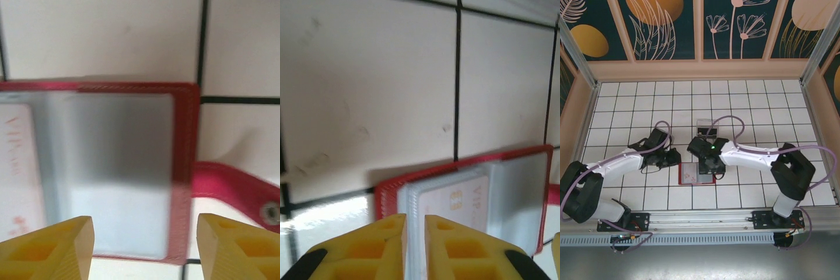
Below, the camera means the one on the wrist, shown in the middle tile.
I need to line up with the card seen at (451,201). How far sideways? No need to be exact. Don't use digits. -> right: one inch
Find the distance between the card seen at (451,201) and the camera. No need to be exact. Don't use digits. -> six inches
